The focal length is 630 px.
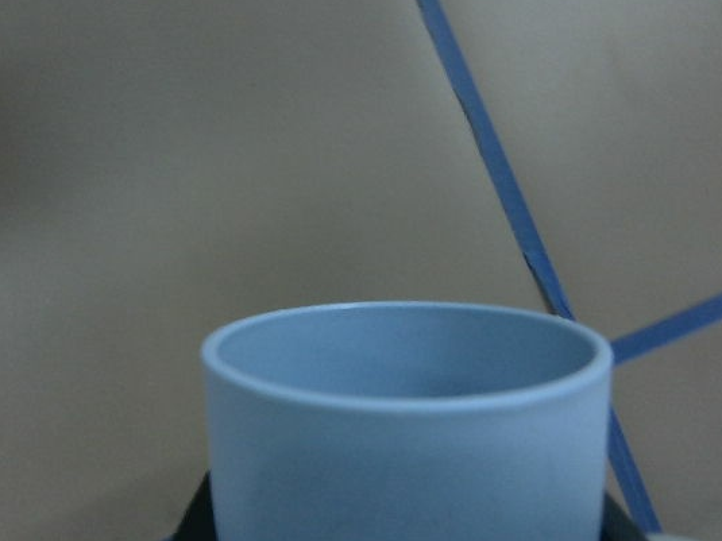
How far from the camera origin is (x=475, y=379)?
7.17 inches

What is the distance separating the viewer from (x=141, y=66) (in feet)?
0.771

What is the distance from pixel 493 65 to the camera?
0.261m

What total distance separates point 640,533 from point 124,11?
0.237m

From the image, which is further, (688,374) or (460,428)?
(688,374)

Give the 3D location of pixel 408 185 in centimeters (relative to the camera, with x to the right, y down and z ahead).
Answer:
(1.9, -3.4, 25.0)

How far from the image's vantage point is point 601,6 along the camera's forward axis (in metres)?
0.272

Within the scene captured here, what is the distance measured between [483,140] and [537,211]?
3.6 cm

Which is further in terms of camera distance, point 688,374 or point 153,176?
point 688,374

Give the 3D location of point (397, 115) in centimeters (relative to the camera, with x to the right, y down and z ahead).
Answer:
(1.5, -6.2, 25.2)

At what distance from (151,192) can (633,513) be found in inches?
8.99

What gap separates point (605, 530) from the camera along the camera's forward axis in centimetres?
12.2

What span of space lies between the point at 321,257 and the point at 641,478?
15.8 centimetres

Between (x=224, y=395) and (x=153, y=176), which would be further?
(x=153, y=176)

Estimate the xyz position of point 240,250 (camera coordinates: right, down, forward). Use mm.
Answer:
(-45, -8, 236)

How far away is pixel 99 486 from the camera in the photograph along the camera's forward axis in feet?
0.721

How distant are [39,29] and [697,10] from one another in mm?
275

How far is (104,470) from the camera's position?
220 millimetres

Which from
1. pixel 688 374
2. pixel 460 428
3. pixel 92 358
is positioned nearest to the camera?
pixel 460 428

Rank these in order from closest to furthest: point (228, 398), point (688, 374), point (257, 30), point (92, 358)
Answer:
point (228, 398) → point (92, 358) → point (257, 30) → point (688, 374)

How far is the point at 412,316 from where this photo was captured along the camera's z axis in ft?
0.618

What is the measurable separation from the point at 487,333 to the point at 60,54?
18.5cm

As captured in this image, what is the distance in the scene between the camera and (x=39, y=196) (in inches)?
8.84
